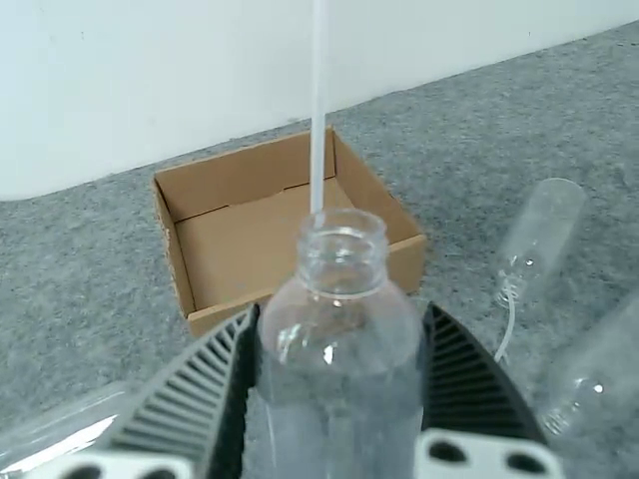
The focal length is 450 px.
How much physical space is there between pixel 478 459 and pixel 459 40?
637 mm

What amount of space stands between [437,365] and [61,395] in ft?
1.158

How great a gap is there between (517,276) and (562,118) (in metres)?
0.270

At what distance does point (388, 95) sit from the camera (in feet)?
2.003

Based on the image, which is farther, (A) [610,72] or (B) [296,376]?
(A) [610,72]

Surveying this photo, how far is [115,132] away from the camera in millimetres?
518

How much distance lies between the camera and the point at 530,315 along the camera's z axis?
0.368 meters

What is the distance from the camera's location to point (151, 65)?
0.480 meters

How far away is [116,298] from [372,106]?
390mm

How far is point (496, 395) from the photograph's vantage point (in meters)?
0.087

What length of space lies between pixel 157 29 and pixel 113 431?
18.47 inches

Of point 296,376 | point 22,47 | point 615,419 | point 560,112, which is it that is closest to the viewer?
point 296,376

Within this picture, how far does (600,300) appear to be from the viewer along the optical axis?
0.374 m

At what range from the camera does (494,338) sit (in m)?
0.358

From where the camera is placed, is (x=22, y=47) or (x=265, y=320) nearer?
(x=265, y=320)

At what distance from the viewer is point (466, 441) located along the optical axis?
7.4 cm

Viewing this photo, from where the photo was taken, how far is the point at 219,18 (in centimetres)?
47.3

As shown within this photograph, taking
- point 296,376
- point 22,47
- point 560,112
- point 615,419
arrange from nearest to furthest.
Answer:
point 296,376
point 615,419
point 22,47
point 560,112

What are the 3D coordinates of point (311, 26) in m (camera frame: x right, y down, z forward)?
(-0.007, -0.247, 0.518)

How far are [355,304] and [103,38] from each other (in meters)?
0.459

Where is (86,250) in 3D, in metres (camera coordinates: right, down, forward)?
(-0.234, 0.009, 0.457)

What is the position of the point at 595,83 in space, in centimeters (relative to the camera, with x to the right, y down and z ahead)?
(36.2, -20.7, 58.7)

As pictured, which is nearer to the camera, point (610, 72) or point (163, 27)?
point (163, 27)
